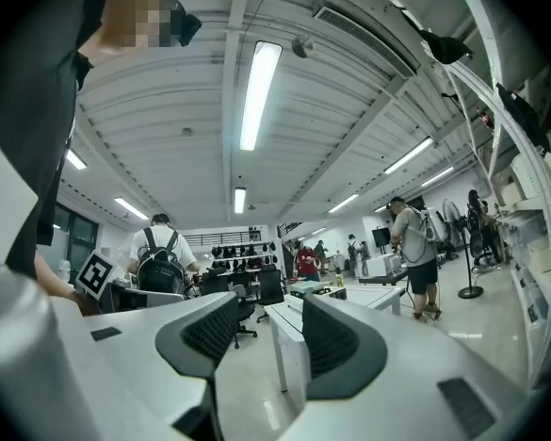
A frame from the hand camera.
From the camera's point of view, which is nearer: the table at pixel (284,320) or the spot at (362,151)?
the table at pixel (284,320)
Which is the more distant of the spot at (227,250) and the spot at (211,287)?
the spot at (227,250)
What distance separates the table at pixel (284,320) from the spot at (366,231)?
16.3 feet
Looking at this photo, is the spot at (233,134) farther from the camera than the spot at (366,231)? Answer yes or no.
no
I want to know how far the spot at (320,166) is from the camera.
9.4 feet
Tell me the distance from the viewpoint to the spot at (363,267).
14.8 feet
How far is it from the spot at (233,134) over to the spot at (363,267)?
17.9 feet
